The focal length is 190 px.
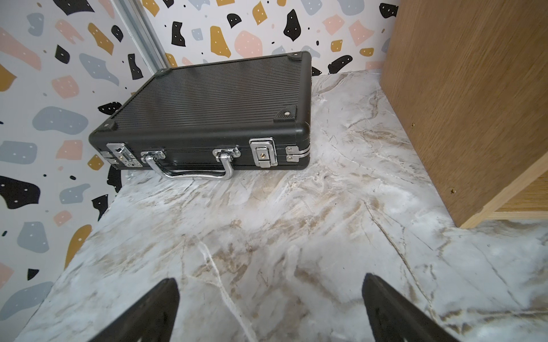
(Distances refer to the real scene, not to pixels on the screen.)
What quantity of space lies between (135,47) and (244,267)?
0.466 metres

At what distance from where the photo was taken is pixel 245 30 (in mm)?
376

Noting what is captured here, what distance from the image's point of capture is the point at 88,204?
30.4 centimetres

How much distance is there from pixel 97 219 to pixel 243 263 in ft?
0.956

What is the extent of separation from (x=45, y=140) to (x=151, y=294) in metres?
0.328

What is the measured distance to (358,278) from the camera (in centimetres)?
16.1

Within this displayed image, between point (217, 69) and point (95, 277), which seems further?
point (217, 69)

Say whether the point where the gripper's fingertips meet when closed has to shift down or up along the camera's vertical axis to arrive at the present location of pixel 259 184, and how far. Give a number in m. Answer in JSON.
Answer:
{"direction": "up", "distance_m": 0.042}

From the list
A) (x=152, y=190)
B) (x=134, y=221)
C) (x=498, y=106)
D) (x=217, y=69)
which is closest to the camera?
(x=498, y=106)

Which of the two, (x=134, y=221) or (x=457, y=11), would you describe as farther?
(x=134, y=221)

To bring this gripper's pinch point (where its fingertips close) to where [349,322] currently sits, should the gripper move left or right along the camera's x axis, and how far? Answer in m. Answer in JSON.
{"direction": "right", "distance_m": 0.059}

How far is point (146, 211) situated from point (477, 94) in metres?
0.347

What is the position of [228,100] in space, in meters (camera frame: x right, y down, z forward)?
(-0.056, -0.096, 0.255)

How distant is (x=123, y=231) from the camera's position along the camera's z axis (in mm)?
232

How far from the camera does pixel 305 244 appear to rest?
0.610 feet

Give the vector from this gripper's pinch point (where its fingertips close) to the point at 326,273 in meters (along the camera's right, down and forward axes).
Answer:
(0.048, 0.028, 0.072)

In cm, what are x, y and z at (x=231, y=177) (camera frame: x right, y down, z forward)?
(-5.3, 0.1, 25.5)

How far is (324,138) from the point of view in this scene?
0.274 meters

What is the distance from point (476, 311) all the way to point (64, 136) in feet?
1.612

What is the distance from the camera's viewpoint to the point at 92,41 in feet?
1.044

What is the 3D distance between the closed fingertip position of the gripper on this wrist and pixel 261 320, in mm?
82

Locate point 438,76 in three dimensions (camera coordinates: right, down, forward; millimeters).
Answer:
(165, -93, 190)

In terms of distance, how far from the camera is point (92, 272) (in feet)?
0.673

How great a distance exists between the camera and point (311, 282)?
0.541 feet

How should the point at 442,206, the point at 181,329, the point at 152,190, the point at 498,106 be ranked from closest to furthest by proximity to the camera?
the point at 498,106
the point at 181,329
the point at 442,206
the point at 152,190

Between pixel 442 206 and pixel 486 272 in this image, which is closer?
pixel 486 272

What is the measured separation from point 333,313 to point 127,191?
0.962ft
